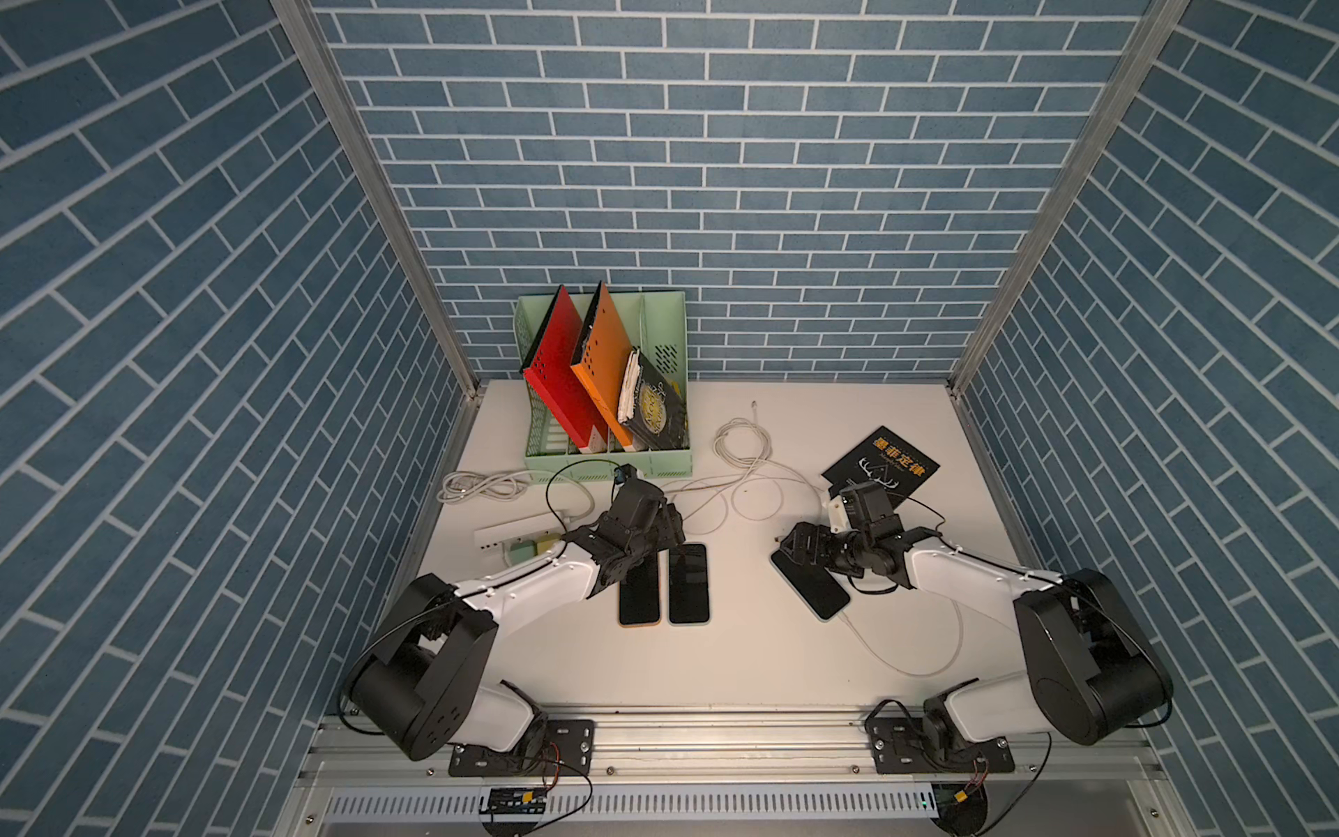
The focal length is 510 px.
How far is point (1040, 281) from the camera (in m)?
0.99
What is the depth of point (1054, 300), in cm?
95.0
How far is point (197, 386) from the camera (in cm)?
58.2
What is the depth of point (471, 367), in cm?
122.8
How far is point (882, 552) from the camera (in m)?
0.69
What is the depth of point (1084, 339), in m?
0.88
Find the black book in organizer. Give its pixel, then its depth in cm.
(652, 413), 99.5 cm
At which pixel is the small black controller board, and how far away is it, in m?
(501, 801), 0.734 m
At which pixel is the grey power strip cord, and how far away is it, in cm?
(504, 483), 99.3 cm
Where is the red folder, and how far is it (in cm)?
(549, 368), 86.6 cm
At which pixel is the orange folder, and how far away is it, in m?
(603, 344), 0.897 m
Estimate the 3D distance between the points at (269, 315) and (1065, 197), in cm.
125.5
